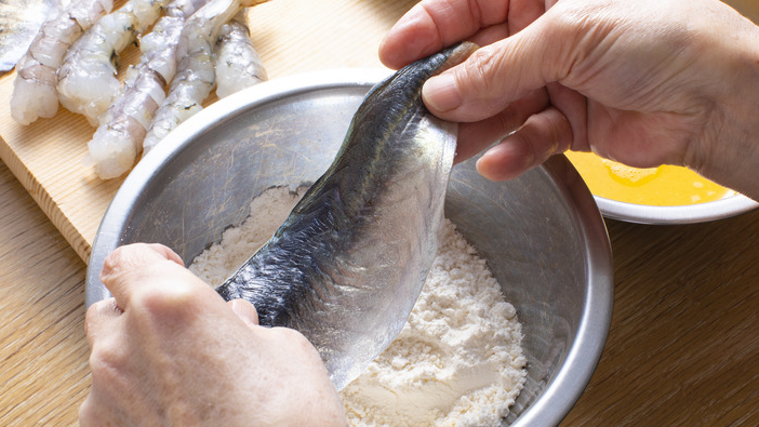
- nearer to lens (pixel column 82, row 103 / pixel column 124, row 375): Pixel column 124, row 375
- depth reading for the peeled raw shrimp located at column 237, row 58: 42 centimeters
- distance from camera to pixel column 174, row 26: 45 centimeters
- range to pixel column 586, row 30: 30 centimeters
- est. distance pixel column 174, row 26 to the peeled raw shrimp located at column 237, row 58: 5 centimeters
